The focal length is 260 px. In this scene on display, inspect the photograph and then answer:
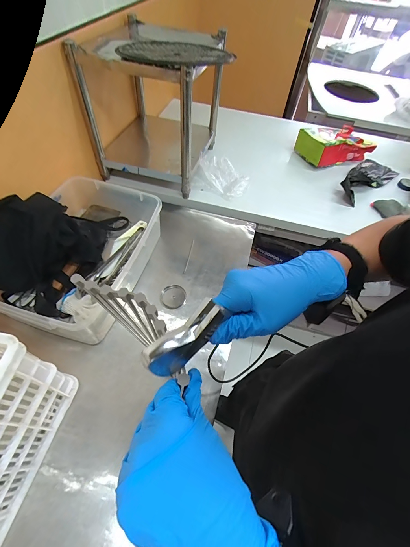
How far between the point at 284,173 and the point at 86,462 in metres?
1.082

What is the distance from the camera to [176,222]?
0.926 meters

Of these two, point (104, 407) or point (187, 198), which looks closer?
point (104, 407)

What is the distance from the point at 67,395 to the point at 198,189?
75.4 centimetres

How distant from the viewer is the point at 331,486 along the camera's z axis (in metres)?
0.221

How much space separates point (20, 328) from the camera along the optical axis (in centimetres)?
64.6

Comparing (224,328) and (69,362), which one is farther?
(69,362)

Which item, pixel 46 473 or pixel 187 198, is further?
pixel 187 198

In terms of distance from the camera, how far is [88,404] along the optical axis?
21.92 inches

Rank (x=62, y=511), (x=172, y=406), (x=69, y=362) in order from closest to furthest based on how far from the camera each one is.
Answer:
1. (x=172, y=406)
2. (x=62, y=511)
3. (x=69, y=362)

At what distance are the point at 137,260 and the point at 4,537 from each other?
0.578 metres

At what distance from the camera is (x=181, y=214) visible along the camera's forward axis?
3.069 ft

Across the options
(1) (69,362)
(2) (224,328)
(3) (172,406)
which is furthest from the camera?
(1) (69,362)

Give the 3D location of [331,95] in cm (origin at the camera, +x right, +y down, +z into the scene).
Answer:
(77.5, -108.7, 157.1)

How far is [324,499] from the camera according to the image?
0.721 feet

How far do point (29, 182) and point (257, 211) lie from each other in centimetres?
73.3

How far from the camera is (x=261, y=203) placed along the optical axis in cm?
97.8

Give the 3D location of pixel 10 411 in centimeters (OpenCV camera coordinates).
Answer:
(-28.4, 20.1, 37.5)

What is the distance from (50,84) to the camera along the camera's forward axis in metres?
0.672

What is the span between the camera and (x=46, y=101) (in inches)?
26.98

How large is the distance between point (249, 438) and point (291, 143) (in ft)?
4.048

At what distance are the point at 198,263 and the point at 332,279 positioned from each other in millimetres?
520

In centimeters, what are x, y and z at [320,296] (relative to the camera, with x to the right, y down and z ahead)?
(12.0, 2.4, 26.7)
